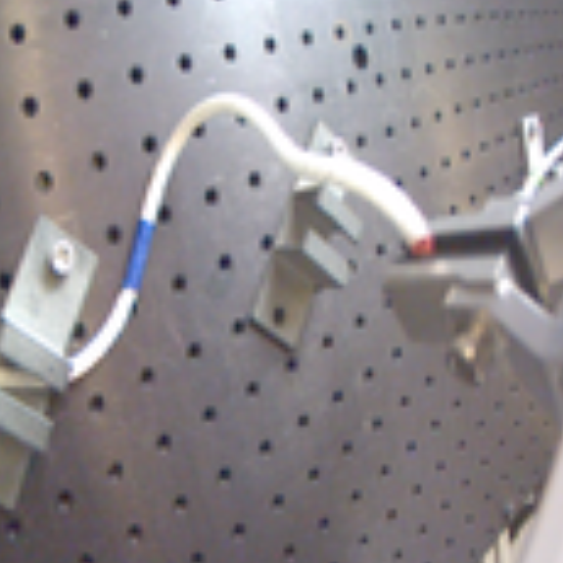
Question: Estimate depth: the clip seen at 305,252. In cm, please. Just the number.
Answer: 23.6

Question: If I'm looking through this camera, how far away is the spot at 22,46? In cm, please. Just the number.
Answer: 19.1

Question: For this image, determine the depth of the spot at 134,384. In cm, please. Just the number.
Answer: 22.0

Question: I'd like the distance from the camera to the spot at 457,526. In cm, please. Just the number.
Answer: 34.6

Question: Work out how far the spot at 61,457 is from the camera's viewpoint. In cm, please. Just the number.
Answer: 20.1

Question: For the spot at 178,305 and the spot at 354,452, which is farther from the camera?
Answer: spot at 354,452

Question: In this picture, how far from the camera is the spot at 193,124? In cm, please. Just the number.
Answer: 20.8

